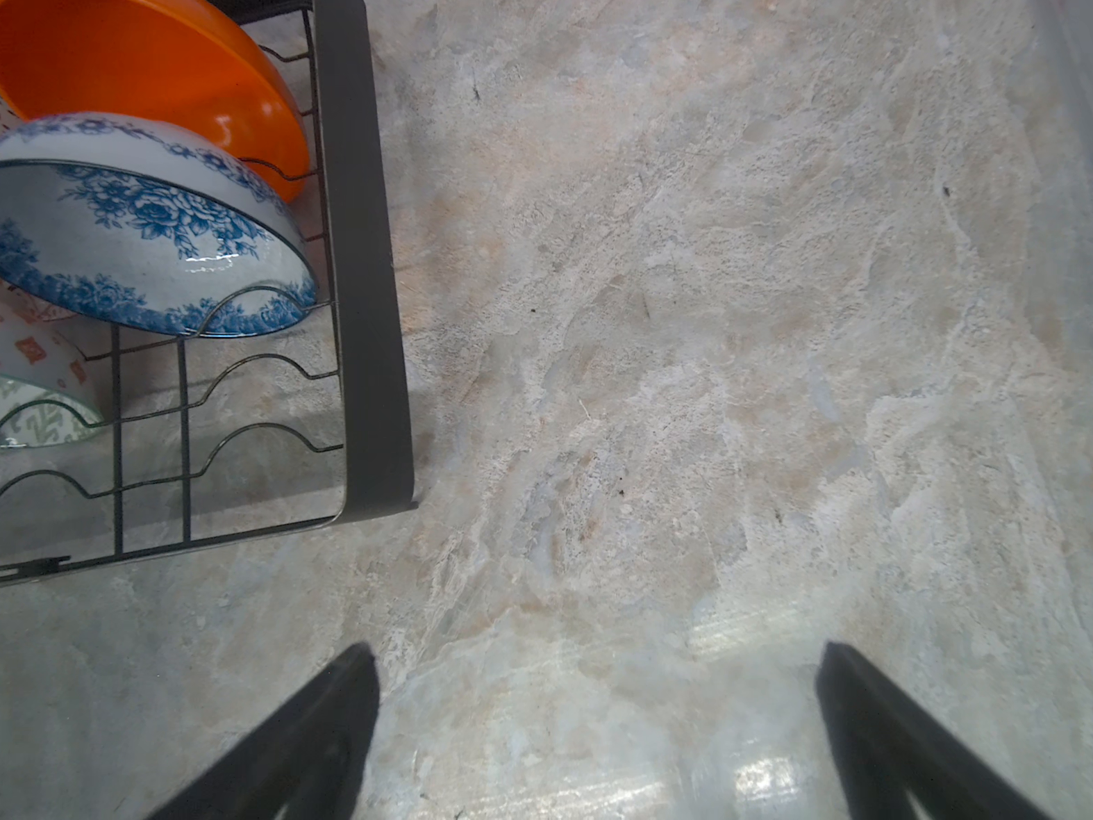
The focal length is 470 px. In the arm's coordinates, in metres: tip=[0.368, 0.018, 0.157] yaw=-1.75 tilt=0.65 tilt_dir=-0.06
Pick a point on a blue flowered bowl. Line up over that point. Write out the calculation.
Blue flowered bowl: pixel (118, 216)
Where the gripper would land: (633, 566)
Error right in the picture ≈ -0.251 m
Error up in the picture ≈ 0.159 m
Picture right, in the arm's axes = (cos(yaw), sin(yaw)) = (cos(-1.75), sin(-1.75)) = (-0.178, -0.984)
Picture up, in the arm's axes = (-sin(yaw), cos(yaw)) = (0.984, -0.178)
Move = error right × picture right + error up × picture up = -0.251 × (-0.178, -0.984) + 0.159 × (0.984, -0.178) = (0.201, 0.219) m
Target = tip + move = (0.368, 0.018) + (0.201, 0.219) = (0.569, 0.237) m
Distance to move = √(0.201² + 0.219²) = 0.297 m
Lined up before the move (within 0.02 m)? 0.297 ≥ 0.02, so no
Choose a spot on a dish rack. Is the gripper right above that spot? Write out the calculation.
Dish rack: pixel (359, 343)
Where the gripper would land: (633, 566)
Error right in the picture ≈ -0.121 m
Error up in the picture ≈ 0.096 m
Picture right, in the arm's axes = (cos(yaw), sin(yaw)) = (cos(-1.75), sin(-1.75)) = (-0.178, -0.984)
Picture up, in the arm's axes = (-sin(yaw), cos(yaw)) = (0.984, -0.178)
Move = error right × picture right + error up × picture up = -0.121 × (-0.178, -0.984) + 0.096 × (0.984, -0.178) = (0.116, 0.102) m
Target = tip + move = (0.368, 0.018) + (0.116, 0.102) = (0.484, 0.120) m
Distance to move = √(0.116² + 0.102²) = 0.154 m
Lined up (within 0.02 m)? 0.154 ≥ 0.02, so no
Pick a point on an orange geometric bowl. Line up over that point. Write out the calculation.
Orange geometric bowl: pixel (137, 51)
Where the gripper would land: (633, 566)
Error right in the picture ≈ -0.223 m
Error up in the picture ≈ 0.219 m
Picture right, in the arm's axes = (cos(yaw), sin(yaw)) = (cos(-1.75), sin(-1.75)) = (-0.178, -0.984)
Picture up, in the arm's axes = (-sin(yaw), cos(yaw)) = (0.984, -0.178)
Move = error right × picture right + error up × picture up = -0.223 × (-0.178, -0.984) + 0.219 × (0.984, -0.178) = (0.255, 0.180) m
Target = tip + move = (0.368, 0.018) + (0.255, 0.180) = (0.623, 0.198) m
Distance to move = √(0.255² + 0.180²) = 0.312 m
Lined up before the move (within 0.02 m)? 0.312 ≥ 0.02, so no
